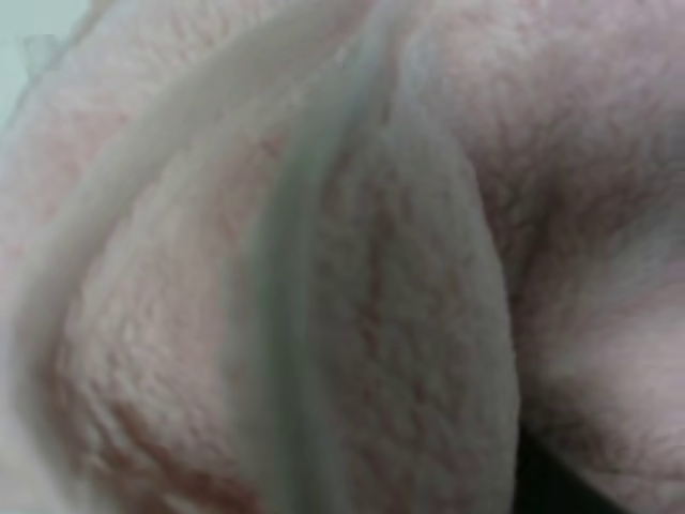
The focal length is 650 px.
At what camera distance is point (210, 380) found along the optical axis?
0.331 ft

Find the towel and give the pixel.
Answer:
(407, 322)

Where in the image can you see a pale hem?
(289, 322)
